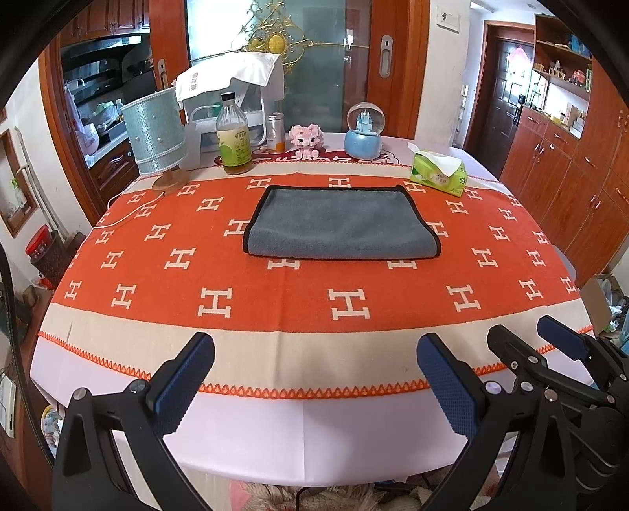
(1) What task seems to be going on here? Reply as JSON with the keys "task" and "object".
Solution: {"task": "folding or handling a cloth on a table", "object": "cloth with dark edging"}
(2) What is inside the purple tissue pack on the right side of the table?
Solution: The tissue pack is green rather than purple, and a white tissue is sticking out of it.
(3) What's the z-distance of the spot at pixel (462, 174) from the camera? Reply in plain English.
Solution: It's 17.4 in away.
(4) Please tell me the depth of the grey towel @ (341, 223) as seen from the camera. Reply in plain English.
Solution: That's 15.4 in.
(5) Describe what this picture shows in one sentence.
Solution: A wide-angle view from between black robot arms or grippers shows a table with an orange and cream patterned cloth, a folded grey cloth in the middle, and a lamp, bottle, pink figurine, snow globe and tissues along the back.
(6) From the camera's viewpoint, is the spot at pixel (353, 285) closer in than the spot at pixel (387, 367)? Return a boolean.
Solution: False
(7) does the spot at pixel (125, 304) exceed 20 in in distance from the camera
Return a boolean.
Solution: False
